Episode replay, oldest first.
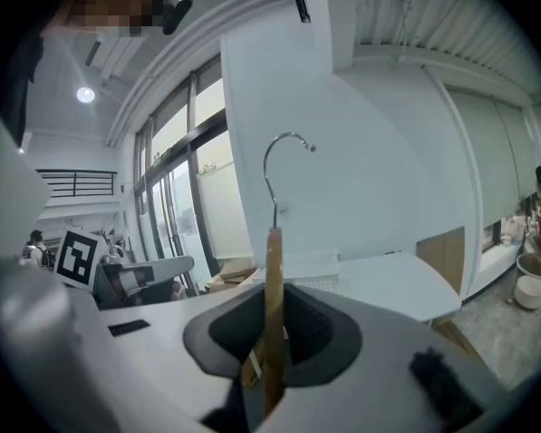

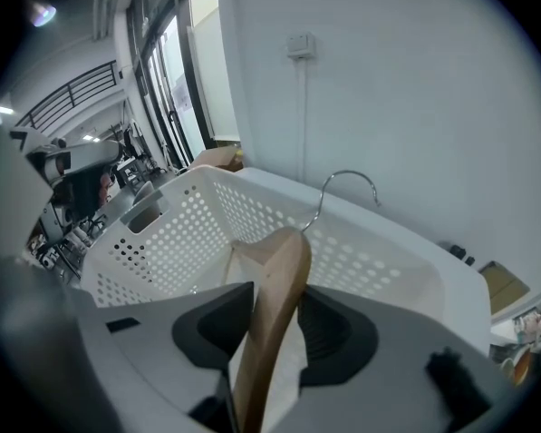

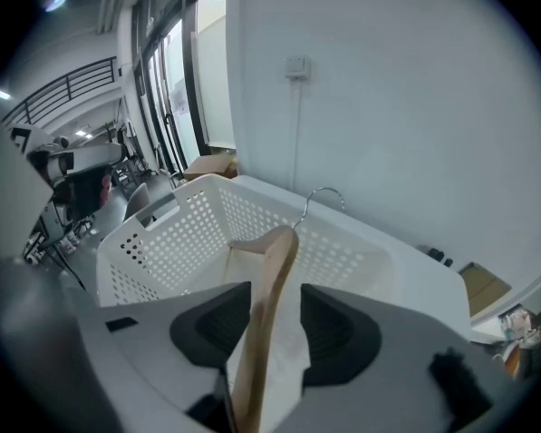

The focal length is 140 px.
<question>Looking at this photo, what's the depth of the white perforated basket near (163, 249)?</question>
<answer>Estimated at 23.9 cm.</answer>
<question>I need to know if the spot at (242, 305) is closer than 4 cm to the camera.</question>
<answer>nope</answer>
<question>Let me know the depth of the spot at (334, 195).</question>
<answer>Roughly 58.5 cm.</answer>
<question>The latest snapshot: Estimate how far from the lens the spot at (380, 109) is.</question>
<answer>That's 29.5 cm.</answer>
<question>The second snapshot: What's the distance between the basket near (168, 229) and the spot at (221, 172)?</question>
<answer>Close to 14.4 cm.</answer>
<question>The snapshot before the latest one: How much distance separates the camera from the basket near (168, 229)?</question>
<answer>The camera is 21.8 cm from the basket near (168, 229).</answer>
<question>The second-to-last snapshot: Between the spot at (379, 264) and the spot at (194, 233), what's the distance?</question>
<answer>It comes to 30.4 cm.</answer>
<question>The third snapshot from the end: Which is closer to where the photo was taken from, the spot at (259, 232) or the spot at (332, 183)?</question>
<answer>The nearer one is the spot at (332, 183).</answer>
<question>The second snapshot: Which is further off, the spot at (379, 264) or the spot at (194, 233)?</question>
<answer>The spot at (194, 233) is further away.</answer>
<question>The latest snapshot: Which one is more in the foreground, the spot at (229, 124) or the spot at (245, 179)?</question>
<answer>The spot at (245, 179).</answer>
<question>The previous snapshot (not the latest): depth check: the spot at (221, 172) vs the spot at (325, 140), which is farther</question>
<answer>The spot at (325, 140) lies farther out.</answer>
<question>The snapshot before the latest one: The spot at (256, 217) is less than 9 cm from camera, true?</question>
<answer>nope</answer>
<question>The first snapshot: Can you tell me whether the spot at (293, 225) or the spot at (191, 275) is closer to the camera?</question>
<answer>The spot at (293, 225) is closer.</answer>
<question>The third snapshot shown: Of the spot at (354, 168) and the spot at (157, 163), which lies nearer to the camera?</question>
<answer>It's the spot at (354, 168).</answer>
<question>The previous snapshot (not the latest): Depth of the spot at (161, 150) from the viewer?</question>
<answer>It's roughly 255.2 cm from the lens.</answer>
